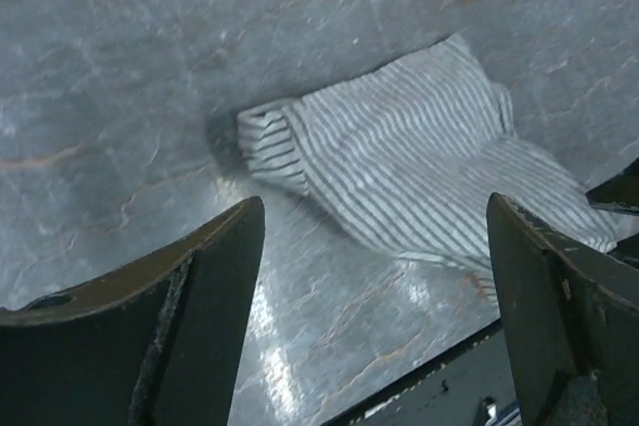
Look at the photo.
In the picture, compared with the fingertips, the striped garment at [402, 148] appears higher.
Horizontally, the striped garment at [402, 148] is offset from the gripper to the right.
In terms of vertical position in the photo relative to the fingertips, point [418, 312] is further down.
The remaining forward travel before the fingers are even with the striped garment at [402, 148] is 11.9 cm.
